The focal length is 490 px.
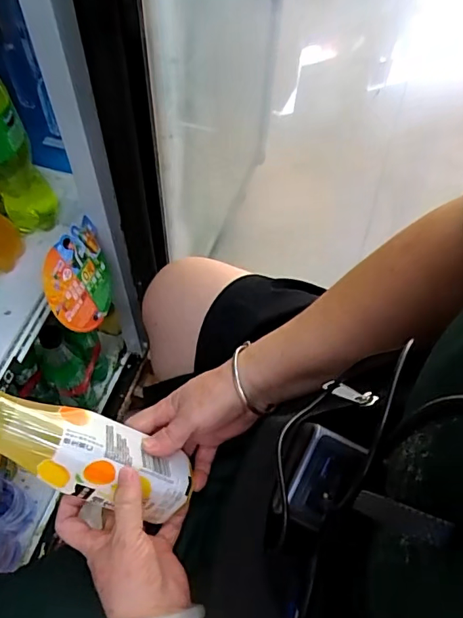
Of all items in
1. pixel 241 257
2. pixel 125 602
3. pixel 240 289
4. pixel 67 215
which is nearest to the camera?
pixel 125 602

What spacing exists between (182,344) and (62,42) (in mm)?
279

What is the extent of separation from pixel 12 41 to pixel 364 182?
873 mm

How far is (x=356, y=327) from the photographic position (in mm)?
371

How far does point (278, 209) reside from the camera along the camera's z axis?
1.325m

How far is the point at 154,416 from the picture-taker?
0.415 m

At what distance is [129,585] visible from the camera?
31.2 centimetres

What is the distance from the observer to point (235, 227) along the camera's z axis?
129.5 centimetres

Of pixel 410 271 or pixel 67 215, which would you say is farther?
pixel 67 215

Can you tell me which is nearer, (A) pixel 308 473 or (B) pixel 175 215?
(A) pixel 308 473

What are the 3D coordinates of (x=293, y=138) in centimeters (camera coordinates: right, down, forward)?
(14.1, -39.9, 125.1)

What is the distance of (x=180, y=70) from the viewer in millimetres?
449

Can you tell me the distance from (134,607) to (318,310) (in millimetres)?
250

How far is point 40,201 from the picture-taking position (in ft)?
2.059

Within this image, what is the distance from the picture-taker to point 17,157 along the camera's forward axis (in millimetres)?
528

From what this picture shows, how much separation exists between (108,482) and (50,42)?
0.369 m

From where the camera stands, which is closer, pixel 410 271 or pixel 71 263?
pixel 410 271

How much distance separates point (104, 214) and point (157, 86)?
19.2cm

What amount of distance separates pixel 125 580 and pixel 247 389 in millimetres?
169

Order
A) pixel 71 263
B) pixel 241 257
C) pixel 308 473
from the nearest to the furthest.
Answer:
pixel 308 473 < pixel 71 263 < pixel 241 257

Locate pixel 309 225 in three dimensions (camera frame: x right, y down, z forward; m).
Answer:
(0.198, -0.210, 1.347)

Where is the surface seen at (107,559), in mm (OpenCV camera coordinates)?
(-88, 179, 329)

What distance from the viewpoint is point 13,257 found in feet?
1.942
